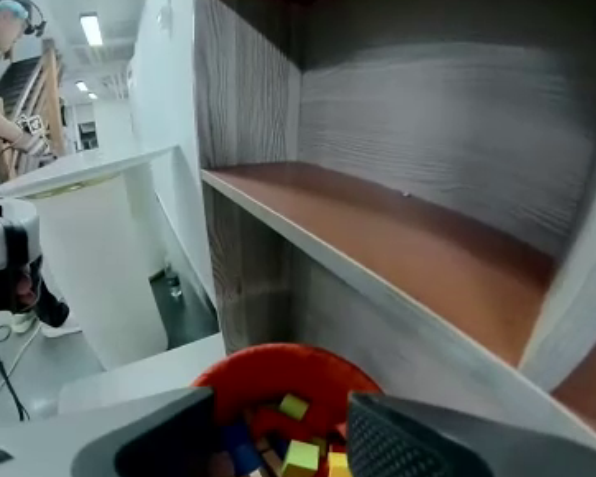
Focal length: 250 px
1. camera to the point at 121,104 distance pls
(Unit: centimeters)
The depth is 375.8 cm.
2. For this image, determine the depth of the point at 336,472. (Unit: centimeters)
It's roughly 18.2 cm from the lens.
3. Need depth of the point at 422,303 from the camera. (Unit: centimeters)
Maybe 7.6 cm.
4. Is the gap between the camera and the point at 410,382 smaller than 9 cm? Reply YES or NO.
NO
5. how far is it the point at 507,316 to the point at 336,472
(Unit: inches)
Straight line: 9.3 in.
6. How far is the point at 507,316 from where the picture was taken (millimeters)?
About 70 mm.
